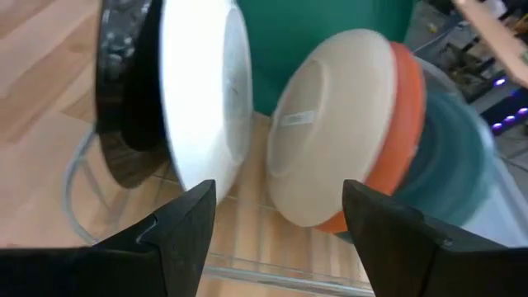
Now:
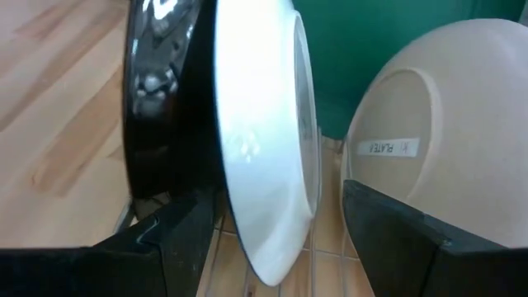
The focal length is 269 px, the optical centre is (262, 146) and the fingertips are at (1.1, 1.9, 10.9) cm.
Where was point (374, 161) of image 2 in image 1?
[289, 129]
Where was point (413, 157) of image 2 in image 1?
[310, 123]
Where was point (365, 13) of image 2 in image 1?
[301, 14]
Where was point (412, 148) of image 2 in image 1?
[311, 117]
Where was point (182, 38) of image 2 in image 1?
[139, 11]
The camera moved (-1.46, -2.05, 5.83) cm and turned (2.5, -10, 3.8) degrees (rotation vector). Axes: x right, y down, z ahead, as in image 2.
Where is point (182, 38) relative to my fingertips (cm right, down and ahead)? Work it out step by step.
In image 1: (139, 11)
Lens distortion: small
Without the rotation = (139, 11) rotated by (-2.5, 10, -3.8) degrees = (186, 39)
Disparity in x = 186 - 182 = 4 px, too small to triangulate
Estimated depth ≈ 9.2 cm
Right of the camera = (x - centre x) × depth / focal length = (182 - 262) × 9.2 / 269 = -2.7 cm
Down from the camera = (y - centre y) × depth / focal length = (38 - 146) × 9.2 / 269 = -3.7 cm
From the fingertips = (right, down, depth) - fingertips = (-2.7, -3.7, 9.2) - (1.1, 1.9, 10.9) = (-3.8, -5.6, -1.7) cm
Between the fingers? no
